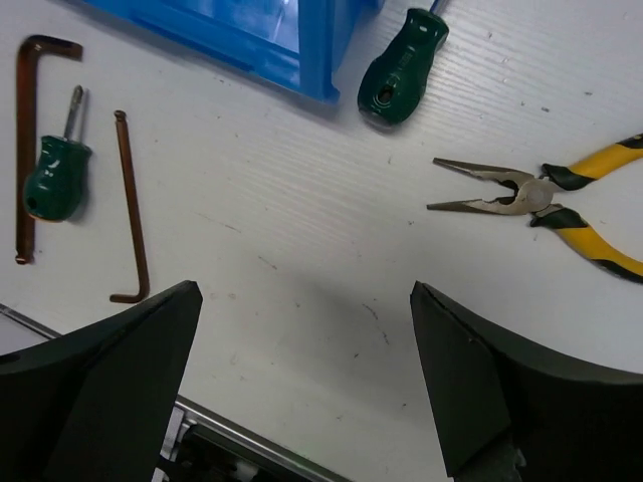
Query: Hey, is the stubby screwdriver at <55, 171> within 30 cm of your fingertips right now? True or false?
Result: true
